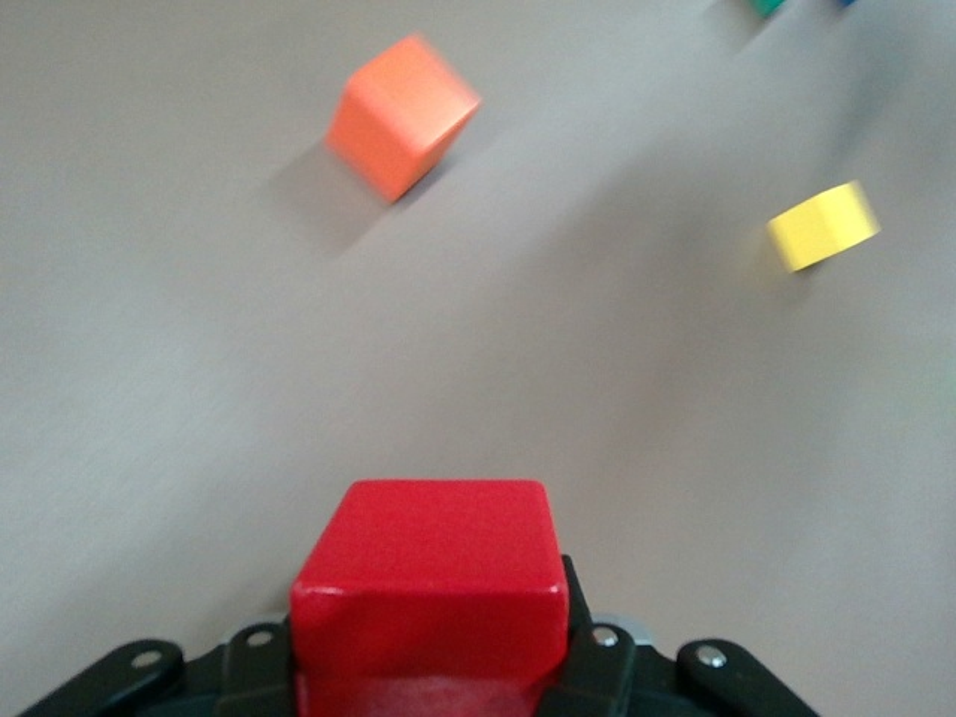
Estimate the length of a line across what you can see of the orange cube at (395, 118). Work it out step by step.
Actual size ≈ 7.0 cm
Opposite edges: (351, 163), (447, 67)
Apparent size = √((447 − 351)² + (163 − 67)²) = 136 px
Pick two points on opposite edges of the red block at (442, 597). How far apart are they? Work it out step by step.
Actual size ≈ 5.0 cm
Opposite edges: (292, 597), (568, 597)
Apparent size = 568 − 292 = 276 px
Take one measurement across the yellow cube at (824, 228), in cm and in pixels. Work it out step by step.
Actual size ≈ 4.9 cm
Opposite edges: (809, 198), (837, 253)
Apparent size = √((837 − 809)² + (253 − 198)²) = 62 px
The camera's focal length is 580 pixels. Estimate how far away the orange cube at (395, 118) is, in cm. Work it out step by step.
Distance from the camera = focal length × actual size / apparent size = 580 × 7.0 / 136 = 29.9 cm
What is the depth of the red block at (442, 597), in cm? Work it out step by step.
Distance from the camera = focal length × actual size / apparent size = 580 × 5.0 / 276 = 10.5 cm
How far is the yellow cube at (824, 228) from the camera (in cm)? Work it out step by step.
Distance from the camera = focal length × actual size / apparent size = 580 × 4.9 / 62 = 45.8 cm
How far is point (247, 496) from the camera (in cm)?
24.1
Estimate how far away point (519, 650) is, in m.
0.102
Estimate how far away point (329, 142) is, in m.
0.307
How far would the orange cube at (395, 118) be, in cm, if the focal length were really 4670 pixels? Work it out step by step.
Distance from the camera = focal length × actual size / apparent size = 4670 × 7.0 / 136 = 240.4 cm
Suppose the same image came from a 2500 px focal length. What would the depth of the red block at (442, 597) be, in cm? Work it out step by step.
Distance from the camera = focal length × actual size / apparent size = 2500 × 5.0 / 276 = 45.3 cm
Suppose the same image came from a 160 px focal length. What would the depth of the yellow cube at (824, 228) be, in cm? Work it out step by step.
Distance from the camera = focal length × actual size / apparent size = 160 × 4.9 / 62 = 12.6 cm
